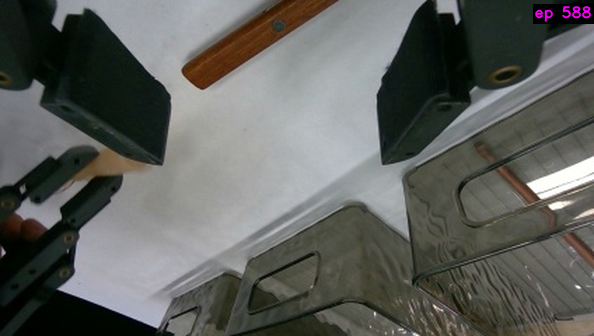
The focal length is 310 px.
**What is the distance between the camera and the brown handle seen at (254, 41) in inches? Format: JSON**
{"estimate_in": 5.8}

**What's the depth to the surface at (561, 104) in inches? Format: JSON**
{"estimate_in": 5.6}

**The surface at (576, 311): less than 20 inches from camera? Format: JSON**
{"estimate": true}

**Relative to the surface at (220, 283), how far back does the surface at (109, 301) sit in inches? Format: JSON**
{"estimate_in": 5.3}

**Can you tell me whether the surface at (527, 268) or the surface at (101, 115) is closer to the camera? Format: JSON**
{"estimate": "surface at (101, 115)"}

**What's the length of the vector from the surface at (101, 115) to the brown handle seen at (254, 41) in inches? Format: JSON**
{"estimate_in": 3.7}

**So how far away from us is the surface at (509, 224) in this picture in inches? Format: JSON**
{"estimate_in": 5.0}

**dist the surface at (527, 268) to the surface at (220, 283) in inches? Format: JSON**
{"estimate_in": 11.1}

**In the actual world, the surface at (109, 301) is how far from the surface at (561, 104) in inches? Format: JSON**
{"estimate_in": 22.2}

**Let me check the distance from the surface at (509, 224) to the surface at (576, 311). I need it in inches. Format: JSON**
{"estimate_in": 10.1}

